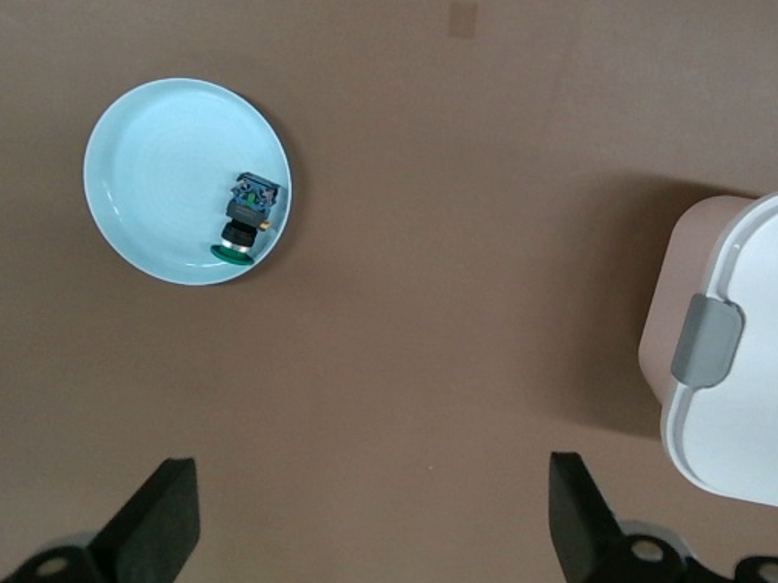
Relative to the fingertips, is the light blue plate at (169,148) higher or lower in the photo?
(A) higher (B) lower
A
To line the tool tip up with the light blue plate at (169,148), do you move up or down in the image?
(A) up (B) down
A
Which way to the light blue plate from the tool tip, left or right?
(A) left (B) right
A
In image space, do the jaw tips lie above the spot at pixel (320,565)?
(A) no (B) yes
B
